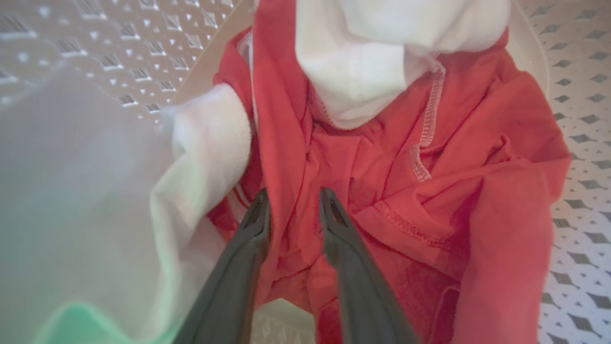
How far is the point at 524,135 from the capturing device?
0.17m

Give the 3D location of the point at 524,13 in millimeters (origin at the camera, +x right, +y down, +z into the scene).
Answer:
(127, -87, 126)

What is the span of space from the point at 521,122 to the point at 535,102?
22 millimetres

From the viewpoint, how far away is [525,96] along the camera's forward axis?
0.17 metres

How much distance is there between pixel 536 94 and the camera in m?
0.17

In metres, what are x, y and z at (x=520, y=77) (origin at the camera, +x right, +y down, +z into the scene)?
(0.164, -0.065, 0.168)

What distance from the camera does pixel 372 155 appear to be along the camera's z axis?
0.581 ft

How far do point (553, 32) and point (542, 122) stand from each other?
0.09 m

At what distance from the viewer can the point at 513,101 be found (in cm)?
16.8

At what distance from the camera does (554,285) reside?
0.10 metres

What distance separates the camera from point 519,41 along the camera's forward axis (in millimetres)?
138

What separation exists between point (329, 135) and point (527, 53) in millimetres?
135

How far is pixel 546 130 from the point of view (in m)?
0.18

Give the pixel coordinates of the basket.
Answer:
[577, 138]

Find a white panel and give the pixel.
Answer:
[363, 72]

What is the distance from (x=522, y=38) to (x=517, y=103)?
0.06 meters
